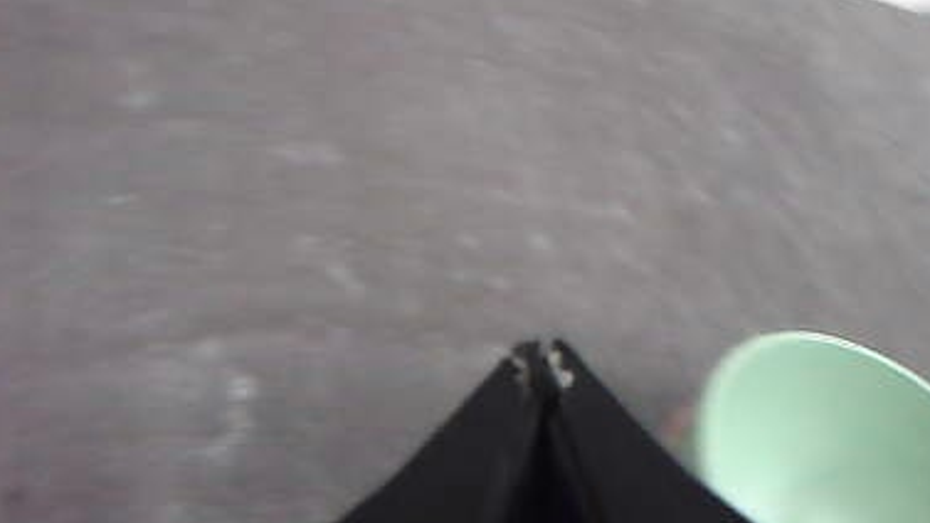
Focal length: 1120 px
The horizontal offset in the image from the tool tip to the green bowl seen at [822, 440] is 104 millimeters right.
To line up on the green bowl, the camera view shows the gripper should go down.
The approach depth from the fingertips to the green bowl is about 238 millimeters.
